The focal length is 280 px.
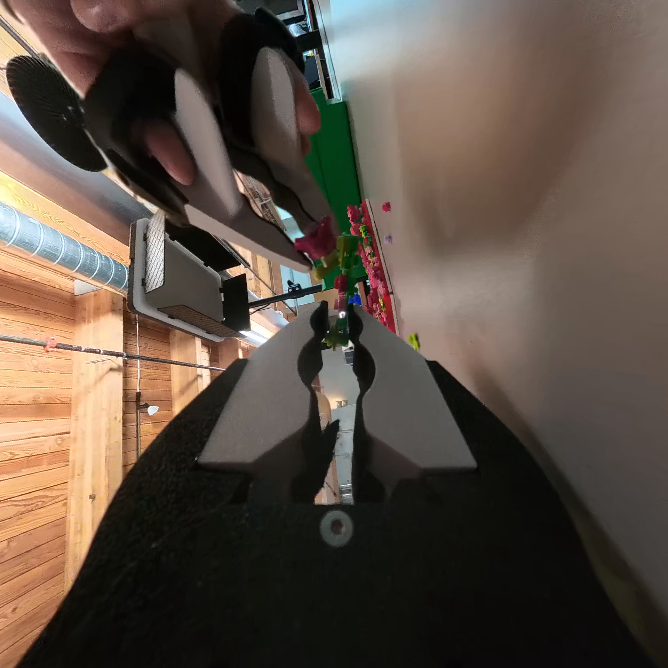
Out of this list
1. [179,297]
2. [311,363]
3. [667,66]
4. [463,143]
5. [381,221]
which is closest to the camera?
[667,66]

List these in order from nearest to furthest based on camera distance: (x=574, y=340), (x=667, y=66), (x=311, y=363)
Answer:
1. (x=667, y=66)
2. (x=574, y=340)
3. (x=311, y=363)

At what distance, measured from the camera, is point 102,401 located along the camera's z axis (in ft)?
7.98

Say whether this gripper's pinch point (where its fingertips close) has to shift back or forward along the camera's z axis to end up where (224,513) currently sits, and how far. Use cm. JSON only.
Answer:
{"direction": "back", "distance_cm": 10.1}

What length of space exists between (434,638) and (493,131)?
0.09 m

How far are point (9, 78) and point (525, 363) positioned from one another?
6.057 feet

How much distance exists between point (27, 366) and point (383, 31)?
322.8 cm

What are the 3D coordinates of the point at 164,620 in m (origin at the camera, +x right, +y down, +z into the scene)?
(-0.024, 0.041, 0.040)

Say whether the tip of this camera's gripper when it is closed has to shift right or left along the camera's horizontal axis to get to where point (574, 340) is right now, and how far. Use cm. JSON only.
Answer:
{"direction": "right", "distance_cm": 4.4}

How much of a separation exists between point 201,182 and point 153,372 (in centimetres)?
403.1

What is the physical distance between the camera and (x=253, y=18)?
119 mm

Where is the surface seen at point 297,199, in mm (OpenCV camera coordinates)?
(-18, -67, 140)

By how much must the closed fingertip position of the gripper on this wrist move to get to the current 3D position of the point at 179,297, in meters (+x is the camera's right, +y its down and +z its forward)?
(-0.344, -0.066, 0.470)

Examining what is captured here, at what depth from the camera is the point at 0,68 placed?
2.44 metres

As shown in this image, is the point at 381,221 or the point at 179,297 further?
the point at 179,297

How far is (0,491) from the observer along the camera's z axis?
1916 millimetres

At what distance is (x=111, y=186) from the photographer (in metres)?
2.06

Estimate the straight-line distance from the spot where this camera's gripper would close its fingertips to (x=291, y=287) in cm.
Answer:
63.9

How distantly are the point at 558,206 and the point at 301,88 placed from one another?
11.7cm

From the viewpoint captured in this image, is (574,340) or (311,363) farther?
(311,363)

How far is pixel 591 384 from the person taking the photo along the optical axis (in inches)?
1.93

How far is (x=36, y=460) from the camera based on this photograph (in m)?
2.14

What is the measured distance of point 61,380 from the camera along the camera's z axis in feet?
7.98

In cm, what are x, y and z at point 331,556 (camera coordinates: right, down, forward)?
(0.0, 3.7, 4.6)

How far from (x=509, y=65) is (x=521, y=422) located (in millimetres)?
81

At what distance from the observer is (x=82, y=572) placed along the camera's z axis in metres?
0.05
